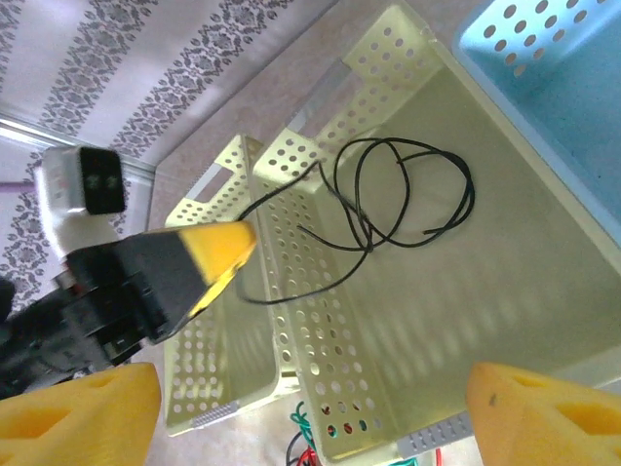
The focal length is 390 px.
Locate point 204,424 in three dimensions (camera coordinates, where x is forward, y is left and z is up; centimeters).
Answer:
(36.0, 10.1, -18.2)

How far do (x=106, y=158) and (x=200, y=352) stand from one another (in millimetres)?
308

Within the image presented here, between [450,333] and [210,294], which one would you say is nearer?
[210,294]

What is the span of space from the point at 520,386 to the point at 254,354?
1.357 ft

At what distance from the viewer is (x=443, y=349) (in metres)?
0.289

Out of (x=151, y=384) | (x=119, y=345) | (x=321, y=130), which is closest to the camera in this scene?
(x=151, y=384)

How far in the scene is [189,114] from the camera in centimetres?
74.7

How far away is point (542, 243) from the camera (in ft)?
0.832

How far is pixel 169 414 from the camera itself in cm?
41.8

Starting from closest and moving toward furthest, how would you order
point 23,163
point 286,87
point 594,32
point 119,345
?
point 119,345, point 594,32, point 286,87, point 23,163

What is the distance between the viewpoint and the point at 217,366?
0.487 metres

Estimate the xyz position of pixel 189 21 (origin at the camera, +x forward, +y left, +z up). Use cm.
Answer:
(55.5, 17.5, 30.6)

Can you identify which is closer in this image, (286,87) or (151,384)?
(151,384)

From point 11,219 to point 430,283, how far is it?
799mm

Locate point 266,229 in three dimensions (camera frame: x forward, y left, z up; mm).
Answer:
(357, 41, 3)

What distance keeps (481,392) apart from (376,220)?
0.282 metres

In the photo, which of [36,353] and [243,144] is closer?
[36,353]

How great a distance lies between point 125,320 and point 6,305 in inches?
3.11

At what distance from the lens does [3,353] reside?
0.235m

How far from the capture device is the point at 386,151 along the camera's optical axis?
37.6 cm

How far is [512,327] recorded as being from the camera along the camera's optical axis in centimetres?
25.7

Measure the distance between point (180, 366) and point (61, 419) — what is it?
16.81 inches

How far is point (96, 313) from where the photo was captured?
7.82 inches
